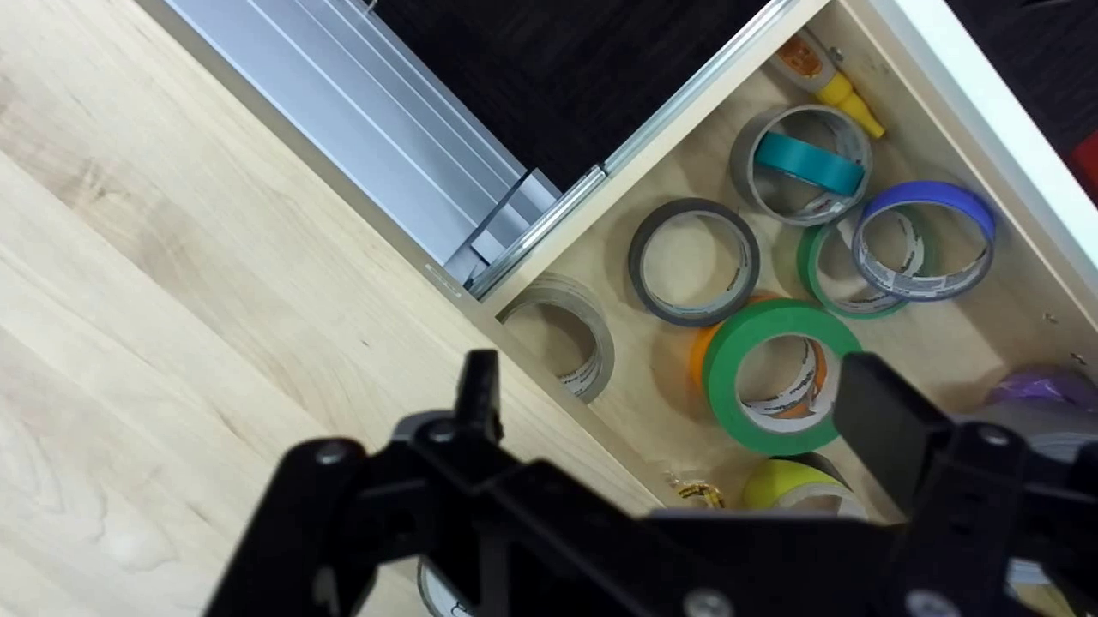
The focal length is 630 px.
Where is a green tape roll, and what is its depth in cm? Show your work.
Location: (775, 318)
Edge pixels: (757, 451), (796, 300)
Apparent span = √((796 − 757)² + (451 − 300)²) = 156 px
Physical span ≈ 11.9 cm
Distance = focal length × physical span / apparent span = 630 × 11.9 / 156 = 48.1 cm
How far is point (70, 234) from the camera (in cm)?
33.8
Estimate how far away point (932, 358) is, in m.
0.51
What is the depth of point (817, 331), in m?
0.45
